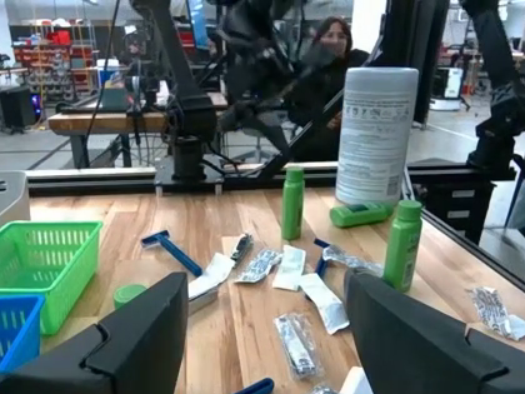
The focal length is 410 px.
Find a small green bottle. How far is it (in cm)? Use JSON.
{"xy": [405, 227], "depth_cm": 40.0}
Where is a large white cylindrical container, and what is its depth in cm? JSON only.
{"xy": [380, 86], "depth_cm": 60.4}
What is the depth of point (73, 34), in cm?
421.5
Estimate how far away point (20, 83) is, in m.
4.31
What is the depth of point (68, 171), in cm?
79.2
